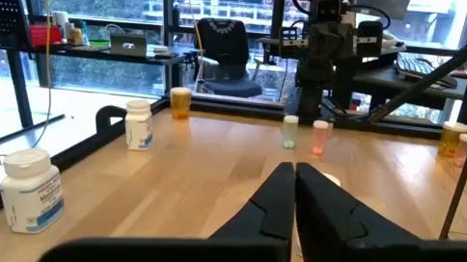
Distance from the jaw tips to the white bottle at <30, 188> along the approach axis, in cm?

18.4 centimeters

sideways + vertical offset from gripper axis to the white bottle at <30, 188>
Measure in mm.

258 millimeters to the left; 119 millimeters down

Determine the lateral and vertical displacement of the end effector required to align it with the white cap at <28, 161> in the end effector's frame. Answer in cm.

26.0 centimeters to the left; 9.2 centimeters down

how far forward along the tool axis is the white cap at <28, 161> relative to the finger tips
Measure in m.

0.194 meters

